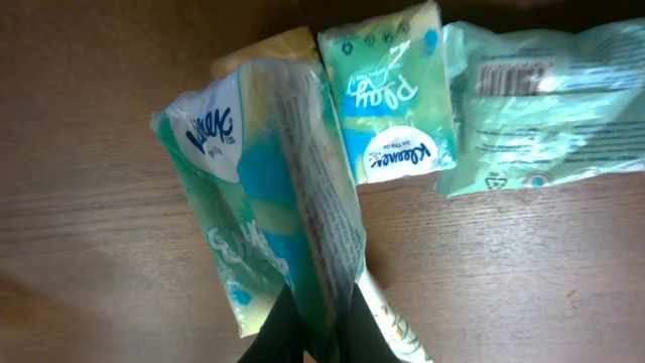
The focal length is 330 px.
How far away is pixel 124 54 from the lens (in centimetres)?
18.0

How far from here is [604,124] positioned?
0.146 meters

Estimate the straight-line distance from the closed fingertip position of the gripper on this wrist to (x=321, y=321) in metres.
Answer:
0.024

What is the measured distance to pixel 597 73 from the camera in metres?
0.136

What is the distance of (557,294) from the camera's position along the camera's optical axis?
223 millimetres

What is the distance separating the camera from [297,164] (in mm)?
71

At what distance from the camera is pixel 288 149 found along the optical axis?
7.0 cm

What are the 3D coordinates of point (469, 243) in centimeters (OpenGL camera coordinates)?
(9.7, -4.1, -21.2)

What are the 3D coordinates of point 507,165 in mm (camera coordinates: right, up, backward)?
(93, 7, -161)

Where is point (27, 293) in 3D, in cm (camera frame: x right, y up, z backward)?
(-24.9, -9.7, -27.6)

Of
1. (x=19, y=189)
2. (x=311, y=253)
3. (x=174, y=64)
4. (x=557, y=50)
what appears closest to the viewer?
(x=311, y=253)

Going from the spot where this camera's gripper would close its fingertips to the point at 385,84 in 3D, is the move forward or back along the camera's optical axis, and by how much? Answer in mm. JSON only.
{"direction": "forward", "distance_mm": 52}

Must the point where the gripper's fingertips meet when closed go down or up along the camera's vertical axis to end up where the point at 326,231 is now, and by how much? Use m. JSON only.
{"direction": "up", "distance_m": 0.023}

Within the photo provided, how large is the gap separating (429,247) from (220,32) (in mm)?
180

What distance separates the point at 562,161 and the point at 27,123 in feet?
1.008

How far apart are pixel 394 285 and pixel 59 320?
293 millimetres

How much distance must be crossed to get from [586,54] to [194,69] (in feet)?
0.615

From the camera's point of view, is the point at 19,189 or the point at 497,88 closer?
the point at 497,88

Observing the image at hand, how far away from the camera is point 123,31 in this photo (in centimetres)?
17.4

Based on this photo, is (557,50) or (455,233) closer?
(557,50)

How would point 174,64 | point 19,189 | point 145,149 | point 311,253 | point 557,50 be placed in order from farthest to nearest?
point 19,189 > point 145,149 > point 174,64 > point 557,50 > point 311,253

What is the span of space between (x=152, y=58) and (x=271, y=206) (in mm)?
155

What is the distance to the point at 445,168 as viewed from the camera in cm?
17.3

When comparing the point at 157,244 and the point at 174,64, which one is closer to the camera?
the point at 174,64

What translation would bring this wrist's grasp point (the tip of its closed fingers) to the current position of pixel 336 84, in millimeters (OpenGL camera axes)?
(8, 79, -54)

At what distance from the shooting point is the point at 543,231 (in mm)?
202

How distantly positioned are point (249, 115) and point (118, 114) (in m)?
0.169
